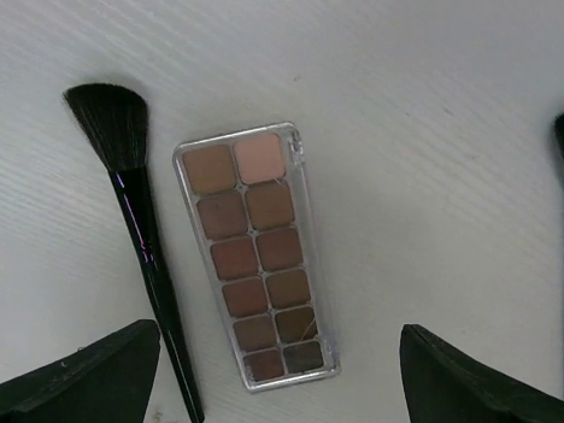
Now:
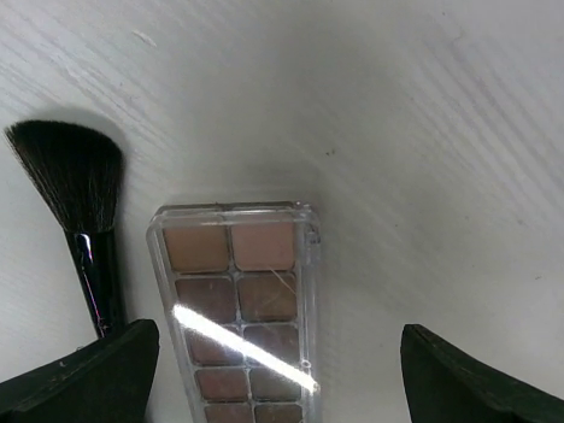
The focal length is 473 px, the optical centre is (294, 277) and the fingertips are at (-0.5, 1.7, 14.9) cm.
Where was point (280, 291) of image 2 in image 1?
[279, 197]
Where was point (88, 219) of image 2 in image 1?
[127, 157]
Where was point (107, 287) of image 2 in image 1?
[145, 216]
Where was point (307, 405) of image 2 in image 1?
[317, 306]
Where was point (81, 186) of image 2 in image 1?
[118, 131]
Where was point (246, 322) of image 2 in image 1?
[256, 231]
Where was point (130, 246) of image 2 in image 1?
[161, 174]
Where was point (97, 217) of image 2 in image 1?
[133, 154]
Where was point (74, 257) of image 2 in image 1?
[117, 192]
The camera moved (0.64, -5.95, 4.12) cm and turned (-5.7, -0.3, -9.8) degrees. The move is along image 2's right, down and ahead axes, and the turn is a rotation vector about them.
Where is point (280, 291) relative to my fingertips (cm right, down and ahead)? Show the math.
Match in image 1: (279, 197)
Lens distortion: small
Corrected for the turn = (279, 197) rotated by (5.7, 0.3, 9.8) degrees = (299, 147)
Shift in y = 147 - 291 = -144 px
Pixels from centre = 147 - 277 = -130 px
Depth = (focal length · move down - pixels from centre · move ahead) / shift = (473 · (-5.95) - (-130) · 4.12) / (-144) = (-2814.35 - (-535.6)) / (-144) = -2278.75 / (-144) = 15.8 cm
Right of the camera = (x - centre x) · depth / focal length = (280 - 294) · 15.8 / 473 = -0.5 cm
Down from the camera = (y - centre y) · depth / focal length = (291 - 277) · 15.8 / 473 = 0.5 cm
Offset = (right, down, depth) - fingertips = (-0.5, 0.5, 15.8) - (-0.5, 1.7, 14.9) = (0.0, -1.2, 0.9) cm
Would closing now pinch that exact spot? maybe
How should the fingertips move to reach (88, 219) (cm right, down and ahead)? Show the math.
Match in image 1: (127, 157)
Lens distortion: small
Corrected for the turn = (127, 157) rotated by (5.7, 0.3, 9.8) degrees = (152, 78)
Shift in y = 78 - 219 = -141 px
Pixels from centre = 78 - 277 = -199 px
Depth = (focal length · move down - pixels from centre · move ahead) / shift = (473 · (-5.95) - (-199) · 4.12) / (-141) = (-2814.35 - (-819.88)) / (-141) = -1994.47 / (-141) = 14.1 cm
Right of the camera = (x - centre x) · depth / focal length = (88 - 294) · 14.1 / 473 = -6.1 cm
Down from the camera = (y - centre y) · depth / focal length = (219 - 277) · 14.1 / 473 = -1.7 cm
Offset = (right, down, depth) - fingertips = (-6.1, -1.7, 14.1) - (-0.5, 1.7, 14.9) = (-5.6, -3.4, -0.8) cm
Would closing now pinch that exact spot? no
